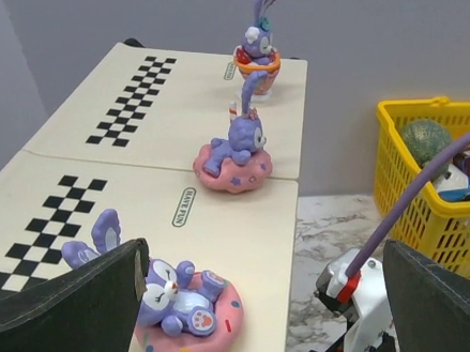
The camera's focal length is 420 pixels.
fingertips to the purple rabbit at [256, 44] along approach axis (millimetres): 299
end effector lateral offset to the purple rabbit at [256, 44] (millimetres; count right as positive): -19
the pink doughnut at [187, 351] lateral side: left
